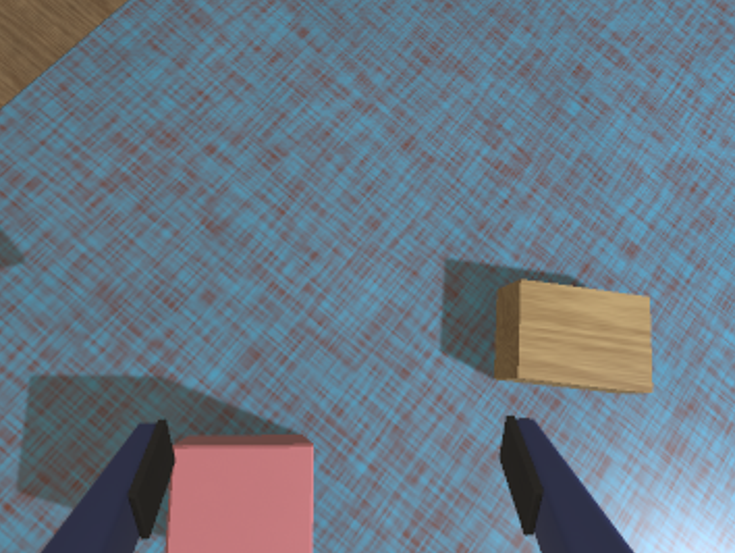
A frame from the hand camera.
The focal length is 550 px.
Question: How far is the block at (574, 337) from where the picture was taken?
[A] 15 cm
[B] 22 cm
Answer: [B] 22 cm

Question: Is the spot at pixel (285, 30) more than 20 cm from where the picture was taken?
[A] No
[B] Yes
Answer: [B] Yes

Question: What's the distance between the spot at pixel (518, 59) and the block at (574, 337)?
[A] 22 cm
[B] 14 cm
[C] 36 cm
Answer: [B] 14 cm

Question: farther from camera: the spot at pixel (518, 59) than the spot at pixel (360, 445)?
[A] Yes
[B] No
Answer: [A] Yes

